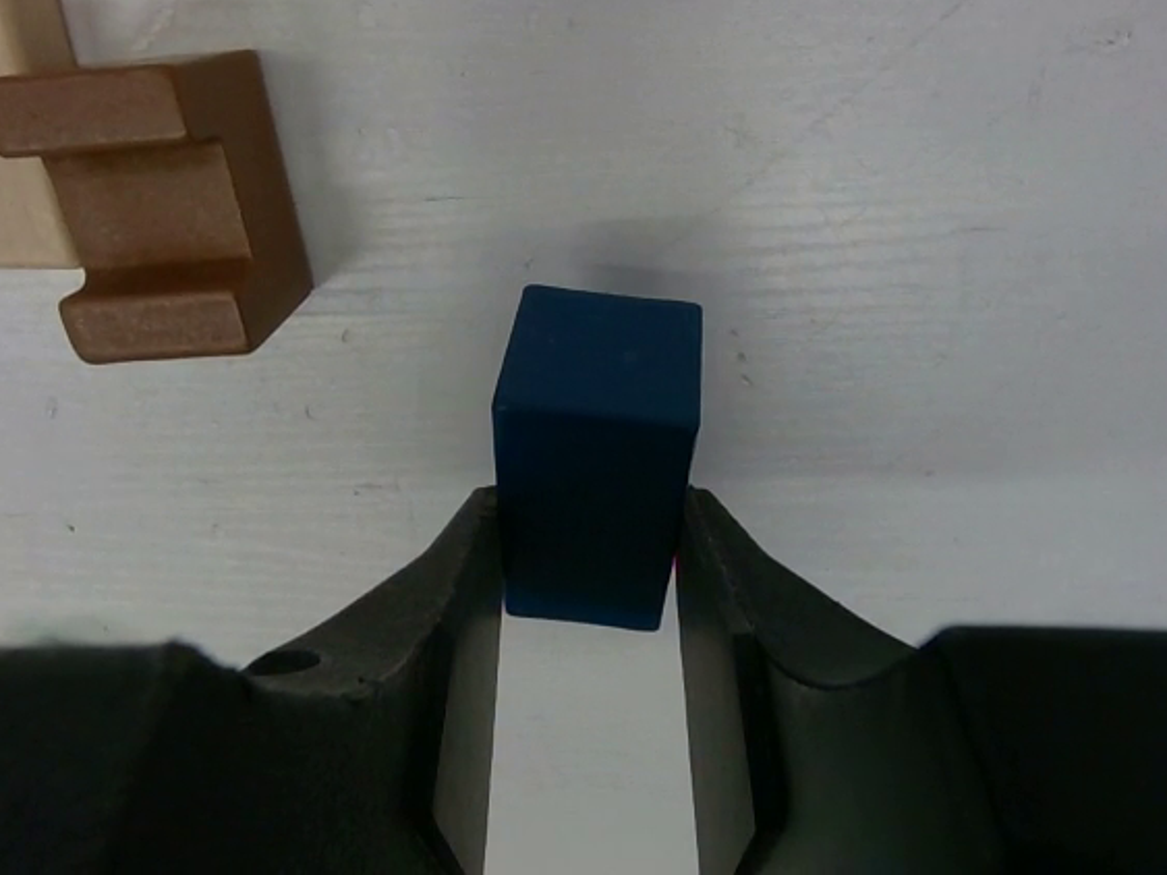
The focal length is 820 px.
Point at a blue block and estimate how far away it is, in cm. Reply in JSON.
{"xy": [595, 407], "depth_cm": 12.1}
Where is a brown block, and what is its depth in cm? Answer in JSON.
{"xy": [158, 150], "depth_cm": 12.1}
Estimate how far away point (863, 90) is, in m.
0.132
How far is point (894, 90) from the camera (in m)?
0.131
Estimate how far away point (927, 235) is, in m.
0.143
